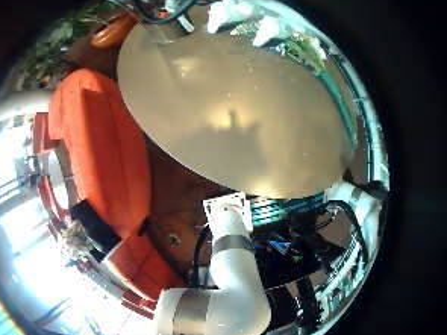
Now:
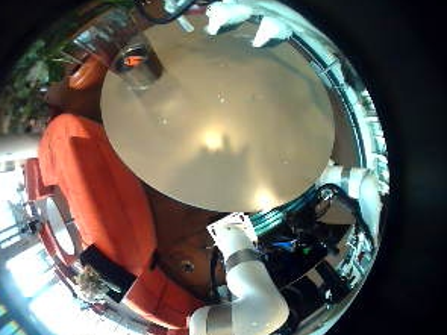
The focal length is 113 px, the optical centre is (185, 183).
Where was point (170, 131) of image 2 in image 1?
[188, 85]
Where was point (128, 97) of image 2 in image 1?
[150, 49]
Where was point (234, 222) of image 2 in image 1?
[233, 203]
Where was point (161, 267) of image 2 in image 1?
[148, 235]
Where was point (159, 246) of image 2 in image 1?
[151, 214]
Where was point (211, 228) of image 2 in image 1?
[207, 203]
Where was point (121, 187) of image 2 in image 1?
[125, 147]
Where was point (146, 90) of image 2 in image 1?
[171, 43]
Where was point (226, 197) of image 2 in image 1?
[233, 172]
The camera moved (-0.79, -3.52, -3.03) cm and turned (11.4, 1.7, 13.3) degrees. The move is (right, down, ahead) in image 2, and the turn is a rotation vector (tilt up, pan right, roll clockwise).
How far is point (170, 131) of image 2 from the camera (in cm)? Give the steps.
Match in image 1: (188, 85)
Lens distortion: too large to triangulate
Estimated depth ≈ 27.2 cm
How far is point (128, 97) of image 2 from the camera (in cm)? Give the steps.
Match in image 1: (150, 49)
Lens distortion: too large to triangulate
Estimated depth ≈ 27.2 cm
